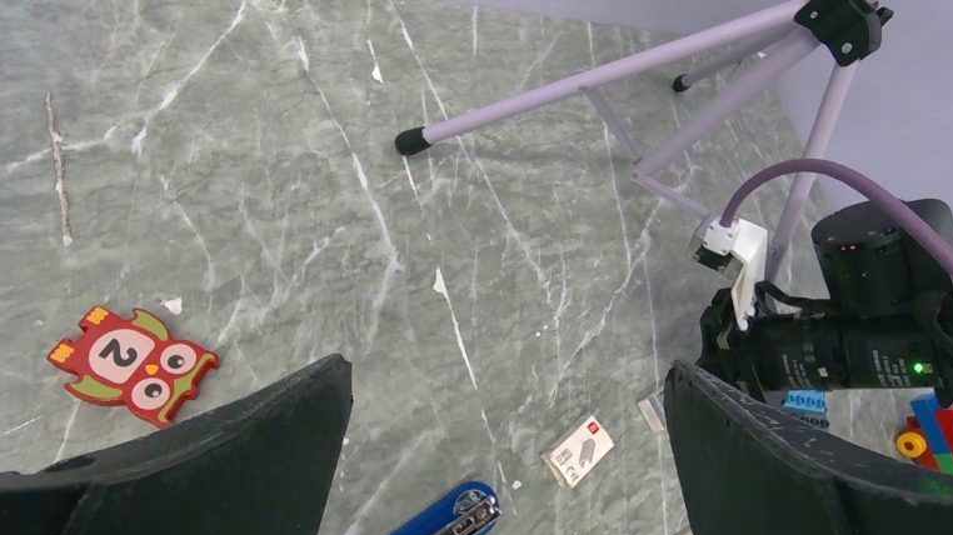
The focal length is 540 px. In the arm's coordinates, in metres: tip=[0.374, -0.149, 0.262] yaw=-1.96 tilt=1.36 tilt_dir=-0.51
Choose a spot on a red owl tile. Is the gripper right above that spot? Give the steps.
Red owl tile: at (138, 368)
Where the gripper would land: (340, 472)
Offset right in the image ≈ -0.121 m
Offset up in the image ≈ 0.045 m
Image right, in the arm's axes = (cos(yaw), sin(yaw)) = (cos(-1.96), sin(-1.96)) = (-0.379, -0.925)
Image up, in the arm's axes = (-sin(yaw), cos(yaw)) = (0.925, -0.379)
Move = offset right * image right + offset up * image up = -0.121 * (-0.379, -0.925) + 0.045 * (0.925, -0.379) = (0.087, 0.095) m
New position = tip + move = (0.374, -0.149) + (0.087, 0.095) = (0.461, -0.054) m
Length of the move = sqrt(0.087^2 + 0.095^2) = 0.129 m
Lined up (within 0.02 m)? 0.129 >= 0.02, so no
